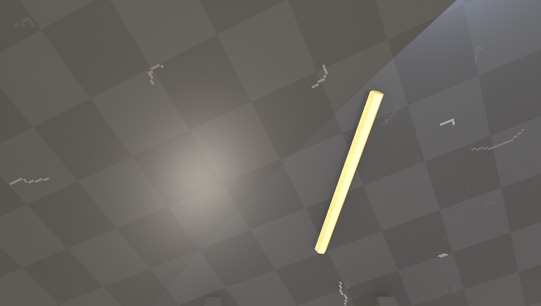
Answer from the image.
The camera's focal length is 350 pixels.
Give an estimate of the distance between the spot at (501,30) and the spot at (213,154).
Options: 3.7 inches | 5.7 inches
3.7 inches

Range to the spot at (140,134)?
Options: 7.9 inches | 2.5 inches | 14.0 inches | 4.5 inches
4.5 inches

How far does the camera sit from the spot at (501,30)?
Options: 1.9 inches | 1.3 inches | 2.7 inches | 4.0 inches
4.0 inches

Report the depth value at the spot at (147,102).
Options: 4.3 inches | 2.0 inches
4.3 inches

